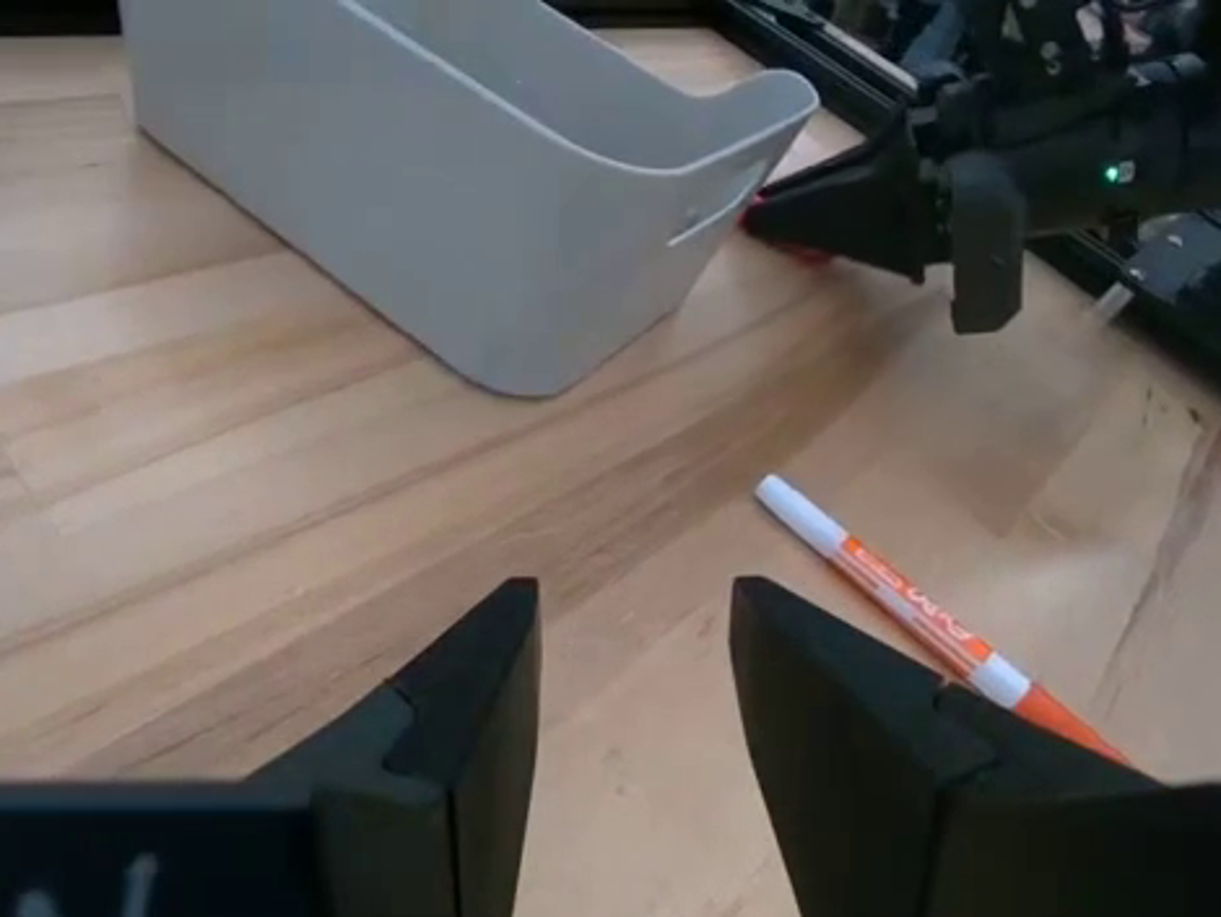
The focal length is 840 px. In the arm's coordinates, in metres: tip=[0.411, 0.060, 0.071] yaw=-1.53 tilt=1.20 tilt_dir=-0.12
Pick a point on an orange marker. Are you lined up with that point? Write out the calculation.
Orange marker: pixel (959, 648)
Where the gripper would land if lowered straight down: (468, 849)
Offset right in the picture ≈ 0.129 m
Offset up in the picture ≈ 0.068 m
Picture right, in the arm's axes = (cos(yaw), sin(yaw)) = (cos(-1.53), sin(-1.53)) = (0.041, -0.999)
Picture up, in the arm's axes = (-sin(yaw), cos(yaw)) = (0.999, 0.041)
Move = offset right · picture right + offset up · picture up = 0.129 · (0.041, -0.999) + 0.068 · (0.999, 0.041) = (0.073, -0.126) m
Goal = tip + move = (0.411, 0.060) + (0.073, -0.126) = (0.484, -0.066) m
Distance to move = √(0.073² + (-0.126)²) = 0.146 m
Lined up (within 0.02 m)? 0.146 ≥ 0.02, so no
